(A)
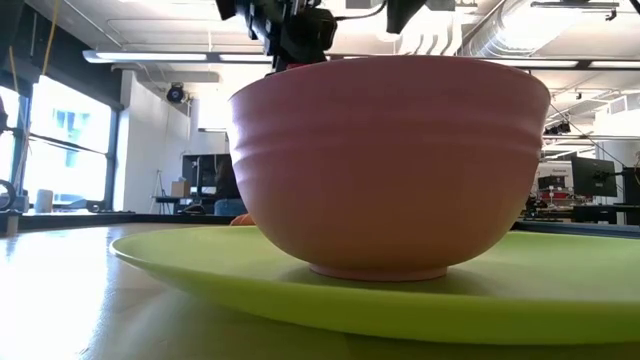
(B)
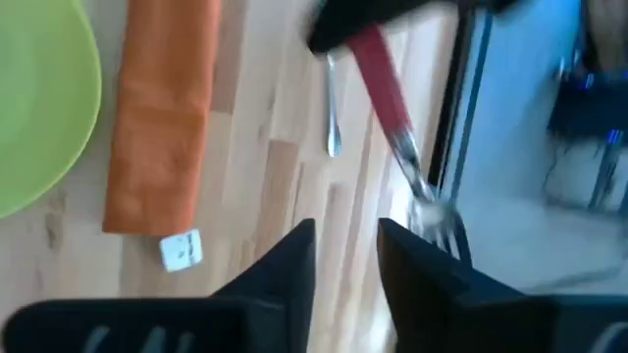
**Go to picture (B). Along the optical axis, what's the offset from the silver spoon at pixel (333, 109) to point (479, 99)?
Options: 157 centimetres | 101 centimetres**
157 centimetres

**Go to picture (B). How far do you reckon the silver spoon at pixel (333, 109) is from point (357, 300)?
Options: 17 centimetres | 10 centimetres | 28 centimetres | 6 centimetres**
28 centimetres

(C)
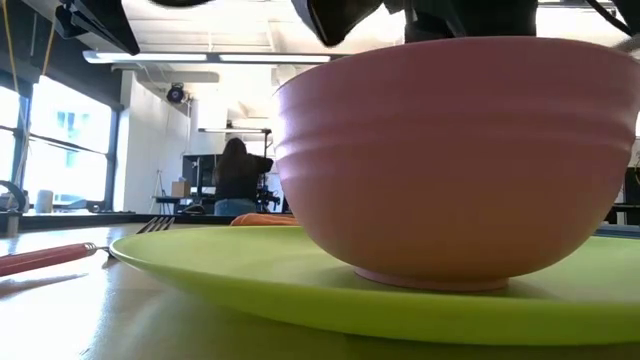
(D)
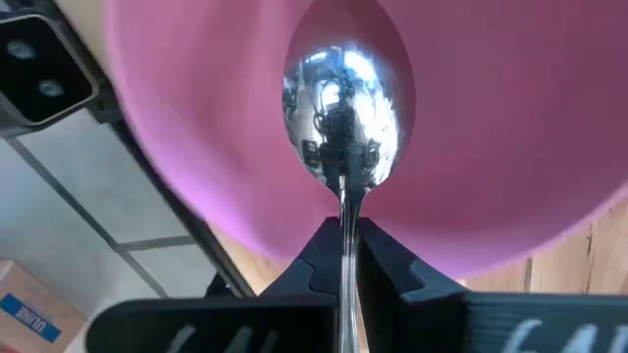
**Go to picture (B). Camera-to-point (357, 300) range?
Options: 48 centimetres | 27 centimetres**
48 centimetres

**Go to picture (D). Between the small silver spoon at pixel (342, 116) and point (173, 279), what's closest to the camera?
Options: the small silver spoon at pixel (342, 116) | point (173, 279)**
the small silver spoon at pixel (342, 116)

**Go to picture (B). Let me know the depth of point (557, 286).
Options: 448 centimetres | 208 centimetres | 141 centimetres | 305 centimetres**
305 centimetres

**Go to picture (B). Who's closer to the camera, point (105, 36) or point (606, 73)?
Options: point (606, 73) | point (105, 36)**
point (105, 36)

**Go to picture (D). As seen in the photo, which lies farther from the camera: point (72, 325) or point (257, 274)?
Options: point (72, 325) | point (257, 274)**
point (72, 325)

